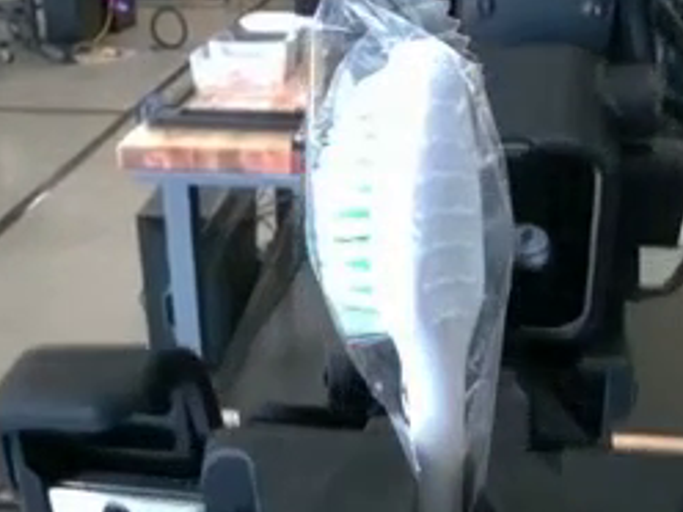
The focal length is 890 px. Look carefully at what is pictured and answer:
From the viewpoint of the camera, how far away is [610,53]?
0.705ft

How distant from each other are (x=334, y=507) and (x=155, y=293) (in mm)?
2260

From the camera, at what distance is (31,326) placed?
9.307 feet

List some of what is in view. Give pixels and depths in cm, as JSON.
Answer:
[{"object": "toothbrush", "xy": [400, 207], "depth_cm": 9.9}]

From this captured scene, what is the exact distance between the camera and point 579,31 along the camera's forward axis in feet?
0.698

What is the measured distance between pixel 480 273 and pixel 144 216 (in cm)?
226.4

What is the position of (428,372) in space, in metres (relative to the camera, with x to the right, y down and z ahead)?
(0.009, 0.013, 0.095)

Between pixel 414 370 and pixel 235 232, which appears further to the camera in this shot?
pixel 235 232

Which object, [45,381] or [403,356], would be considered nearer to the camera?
[403,356]

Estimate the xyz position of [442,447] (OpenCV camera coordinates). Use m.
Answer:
(0.011, 0.020, 0.092)

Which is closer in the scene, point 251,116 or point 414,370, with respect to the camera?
point 414,370

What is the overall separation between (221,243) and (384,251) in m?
2.017

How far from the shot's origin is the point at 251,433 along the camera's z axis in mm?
156

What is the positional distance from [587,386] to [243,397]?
2.057 metres

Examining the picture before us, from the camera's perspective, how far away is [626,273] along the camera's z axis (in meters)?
0.180

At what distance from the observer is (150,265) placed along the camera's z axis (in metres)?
2.293

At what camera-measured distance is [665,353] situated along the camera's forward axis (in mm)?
2596

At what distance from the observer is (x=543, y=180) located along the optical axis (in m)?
0.166
